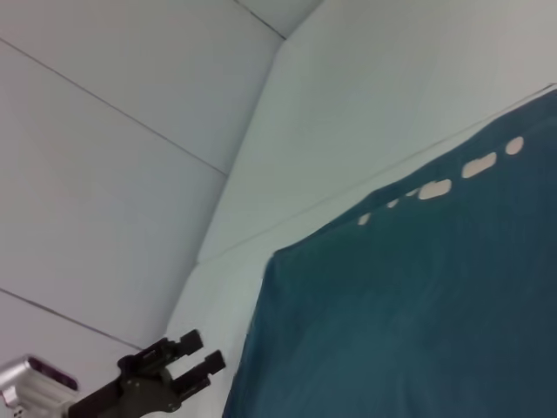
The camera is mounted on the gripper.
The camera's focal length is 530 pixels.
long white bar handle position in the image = not in frame
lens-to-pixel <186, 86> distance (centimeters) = 108.2
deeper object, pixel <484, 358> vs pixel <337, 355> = pixel <337, 355>
